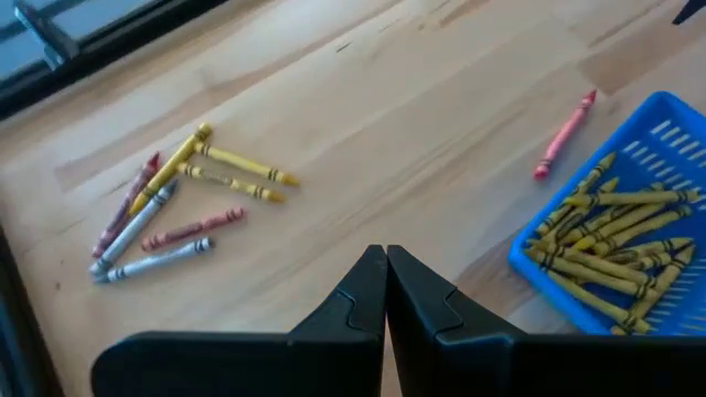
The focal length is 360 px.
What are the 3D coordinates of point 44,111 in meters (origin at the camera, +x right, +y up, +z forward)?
(-0.272, 0.079, 0.310)

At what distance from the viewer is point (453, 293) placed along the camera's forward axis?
0.073m

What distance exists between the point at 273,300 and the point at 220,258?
52 millimetres

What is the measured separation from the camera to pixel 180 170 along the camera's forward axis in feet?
0.936

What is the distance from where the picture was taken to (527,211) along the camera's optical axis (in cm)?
27.0

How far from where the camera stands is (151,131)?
11.84 inches

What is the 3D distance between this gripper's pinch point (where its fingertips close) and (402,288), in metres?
0.030

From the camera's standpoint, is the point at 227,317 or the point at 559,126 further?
the point at 559,126

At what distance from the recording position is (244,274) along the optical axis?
0.266 metres

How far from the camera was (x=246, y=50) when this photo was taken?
32.0cm

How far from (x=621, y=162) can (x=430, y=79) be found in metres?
0.162

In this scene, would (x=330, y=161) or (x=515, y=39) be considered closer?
(x=330, y=161)

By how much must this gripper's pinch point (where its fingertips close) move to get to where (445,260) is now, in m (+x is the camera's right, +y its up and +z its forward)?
(0.056, -0.024, 0.153)

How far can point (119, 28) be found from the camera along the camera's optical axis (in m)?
0.316

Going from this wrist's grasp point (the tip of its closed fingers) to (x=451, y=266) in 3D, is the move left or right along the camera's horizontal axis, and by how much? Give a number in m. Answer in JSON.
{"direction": "right", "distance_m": 0.061}

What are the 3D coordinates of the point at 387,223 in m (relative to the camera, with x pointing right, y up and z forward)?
(0.025, -0.016, 0.272)

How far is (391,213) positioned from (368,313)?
0.693ft

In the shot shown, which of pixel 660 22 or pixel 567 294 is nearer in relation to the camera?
pixel 567 294

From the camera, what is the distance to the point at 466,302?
69 mm

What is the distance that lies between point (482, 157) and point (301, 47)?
0.184 m

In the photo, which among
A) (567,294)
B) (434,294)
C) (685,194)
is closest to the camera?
(434,294)

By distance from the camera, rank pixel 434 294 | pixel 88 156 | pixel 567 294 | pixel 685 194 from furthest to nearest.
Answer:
pixel 88 156
pixel 685 194
pixel 567 294
pixel 434 294

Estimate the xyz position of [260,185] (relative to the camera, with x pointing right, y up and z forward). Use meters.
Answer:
(-0.075, 0.013, 0.284)

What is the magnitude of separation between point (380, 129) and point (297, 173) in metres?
0.076

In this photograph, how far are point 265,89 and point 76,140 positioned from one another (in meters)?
0.166

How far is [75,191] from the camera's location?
289 mm

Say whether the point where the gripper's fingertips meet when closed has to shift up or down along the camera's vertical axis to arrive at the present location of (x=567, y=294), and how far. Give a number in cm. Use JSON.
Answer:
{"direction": "down", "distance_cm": 3.4}
